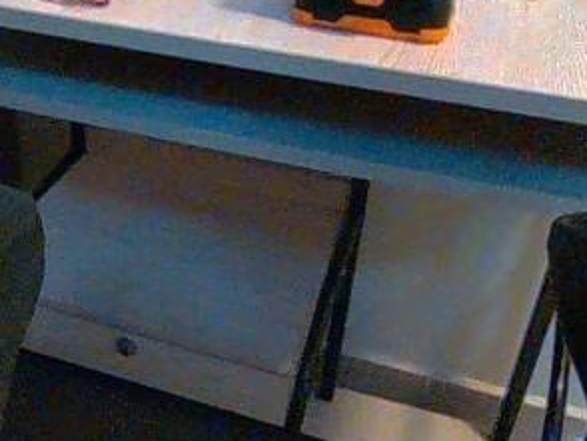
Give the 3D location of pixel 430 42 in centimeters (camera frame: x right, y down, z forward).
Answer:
(6.9, -9.1, 41.7)

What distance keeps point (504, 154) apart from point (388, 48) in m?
0.104

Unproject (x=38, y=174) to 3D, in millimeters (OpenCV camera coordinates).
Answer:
(-308, -55, 961)

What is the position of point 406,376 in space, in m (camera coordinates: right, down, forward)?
(0.143, 0.201, 1.081)

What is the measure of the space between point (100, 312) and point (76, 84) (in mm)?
319

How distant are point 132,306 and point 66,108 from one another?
325mm

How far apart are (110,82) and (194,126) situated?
2.72 inches

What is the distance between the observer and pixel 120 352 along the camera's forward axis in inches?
30.16

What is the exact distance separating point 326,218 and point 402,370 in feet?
0.851

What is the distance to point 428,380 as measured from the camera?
1077 mm

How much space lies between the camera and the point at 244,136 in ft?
1.510

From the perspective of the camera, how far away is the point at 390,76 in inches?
15.35

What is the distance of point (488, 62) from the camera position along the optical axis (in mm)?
402

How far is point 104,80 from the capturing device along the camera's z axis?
0.492 metres

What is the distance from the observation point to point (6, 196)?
3.57 inches

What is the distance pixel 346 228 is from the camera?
89.8 cm

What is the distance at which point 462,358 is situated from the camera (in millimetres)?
1050
